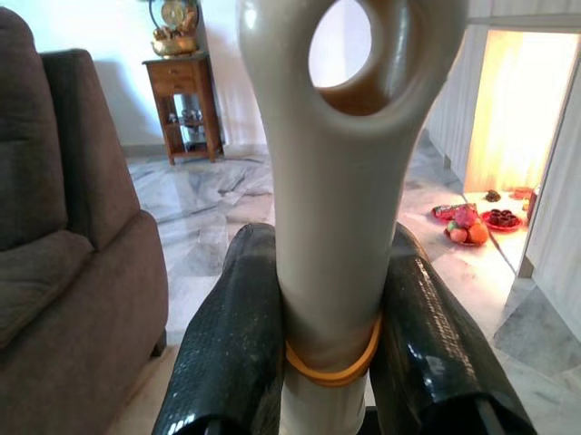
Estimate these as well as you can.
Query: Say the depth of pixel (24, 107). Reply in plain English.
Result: The image puts pixel (24, 107) at a depth of 71.6 cm.
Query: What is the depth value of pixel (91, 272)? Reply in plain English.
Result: The distance from the camera to pixel (91, 272) comes out to 75.7 cm.
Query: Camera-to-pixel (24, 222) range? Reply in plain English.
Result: Measured from the camera, pixel (24, 222) is 72.9 cm away.
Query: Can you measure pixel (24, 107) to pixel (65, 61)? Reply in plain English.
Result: The distance from pixel (24, 107) to pixel (65, 61) is 13.7 cm.
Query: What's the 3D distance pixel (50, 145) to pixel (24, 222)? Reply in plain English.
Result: A straight line from pixel (50, 145) to pixel (24, 222) would be 16.2 cm long.
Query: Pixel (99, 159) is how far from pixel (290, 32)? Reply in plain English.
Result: The vector from pixel (290, 32) to pixel (99, 159) has a length of 85.1 cm.
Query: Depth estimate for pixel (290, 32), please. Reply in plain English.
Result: The distance from the camera to pixel (290, 32) is 6.7 cm.
